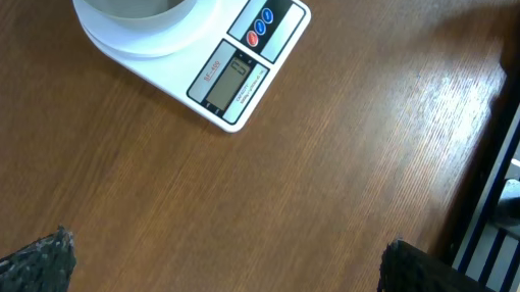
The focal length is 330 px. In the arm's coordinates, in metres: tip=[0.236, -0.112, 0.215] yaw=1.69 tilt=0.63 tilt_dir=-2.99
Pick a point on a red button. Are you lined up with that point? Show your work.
Red button: pixel (251, 36)
Where the gripper would land, going straight down: (236, 214)
Gap right in the image ≈ 0.014 m
Gap up in the image ≈ 0.174 m
Image right, in the arm's axes = (cos(yaw), sin(yaw)) = (cos(1.69), sin(1.69)) = (-0.119, 0.993)
Image up, in the arm's axes = (-sin(yaw), cos(yaw)) = (-0.993, -0.119)
Move = gap right * image right + gap up * image up = 0.014 * (-0.119, 0.993) + 0.174 * (-0.993, -0.119) = (-0.174, -0.007) m
New position = tip + move = (0.236, -0.112) + (-0.174, -0.007) = (0.062, -0.119) m
Length of the move = sqrt((-0.174)^2 + (-0.007)^2) = 0.174 m
Lined up (within 0.02 m)? 0.174 >= 0.02, so no
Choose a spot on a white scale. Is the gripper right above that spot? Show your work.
White scale: pixel (210, 59)
Where the gripper would land, going straight down: (236, 214)
Gap right in the image ≈ -0.026 m
Gap up in the image ≈ 0.147 m
Image right, in the arm's axes = (cos(yaw), sin(yaw)) = (cos(1.69), sin(1.69)) = (-0.119, 0.993)
Image up, in the arm's axes = (-sin(yaw), cos(yaw)) = (-0.993, -0.119)
Move = gap right * image right + gap up * image up = -0.026 * (-0.119, 0.993) + 0.147 * (-0.993, -0.119) = (-0.143, -0.043) m
New position = tip + move = (0.236, -0.112) + (-0.143, -0.043) = (0.093, -0.155) m
Length of the move = sqrt((-0.143)^2 + (-0.043)^2) = 0.149 m
Lined up (within 0.02 m)? 0.149 >= 0.02, so no
